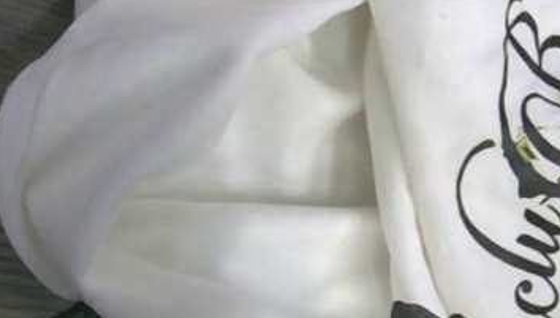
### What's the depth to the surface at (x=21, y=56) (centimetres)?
I'd estimate 17.2 centimetres.

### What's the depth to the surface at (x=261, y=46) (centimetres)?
I'd estimate 16.4 centimetres.

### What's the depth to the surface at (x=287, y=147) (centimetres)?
I'd estimate 19.6 centimetres.

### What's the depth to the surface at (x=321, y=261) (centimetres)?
I'd estimate 18.5 centimetres.

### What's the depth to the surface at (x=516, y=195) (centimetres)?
I'd estimate 19.8 centimetres.

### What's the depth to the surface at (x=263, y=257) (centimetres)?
I'd estimate 17.4 centimetres.

